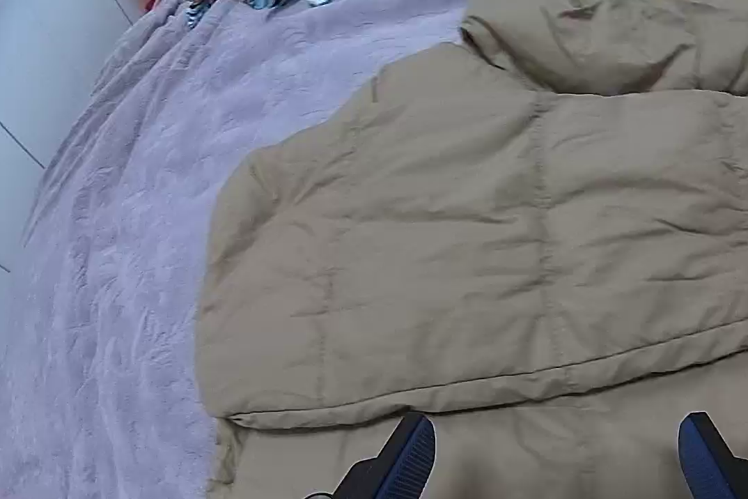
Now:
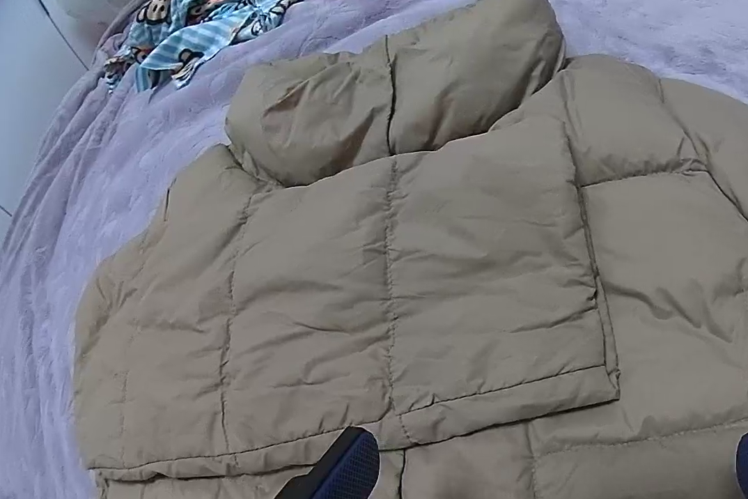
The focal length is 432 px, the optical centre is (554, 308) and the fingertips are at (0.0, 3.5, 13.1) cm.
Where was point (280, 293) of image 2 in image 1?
[627, 189]
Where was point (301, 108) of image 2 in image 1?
[599, 23]
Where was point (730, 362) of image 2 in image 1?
out of view
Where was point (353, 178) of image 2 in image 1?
[677, 99]
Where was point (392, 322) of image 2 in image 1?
[746, 231]
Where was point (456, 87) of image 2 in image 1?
out of view
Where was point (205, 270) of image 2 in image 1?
[492, 155]
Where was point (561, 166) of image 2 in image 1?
out of view
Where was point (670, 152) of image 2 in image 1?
out of view
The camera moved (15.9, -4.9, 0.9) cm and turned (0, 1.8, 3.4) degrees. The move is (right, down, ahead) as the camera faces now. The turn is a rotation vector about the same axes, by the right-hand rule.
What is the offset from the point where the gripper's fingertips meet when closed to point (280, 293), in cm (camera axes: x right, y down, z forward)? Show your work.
Same point in image 1: (627, 189)
Lens distortion: too large to triangulate
Estimated depth ≈ 17.6 cm
Right of the camera ≈ -13.1 cm
Down from the camera ≈ -0.7 cm
From the fingertips = (right, down, depth) − fingertips = (-13.1, -0.7, 17.6) − (0.0, 3.5, 13.1) = (-13.1, -4.2, 4.5) cm
Between the fingers? no
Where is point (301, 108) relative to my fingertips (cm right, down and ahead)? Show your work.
Same point in image 1: (599, 23)
Lens distortion: too large to triangulate
Estimated depth ≈ 20.4 cm
Right of the camera ≈ -15.0 cm
Down from the camera ≈ -11.9 cm
From the fingertips = (right, down, depth) − fingertips = (-15.0, -11.9, 20.4) − (0.0, 3.5, 13.1) = (-15.0, -15.4, 7.3) cm
Between the fingers? no
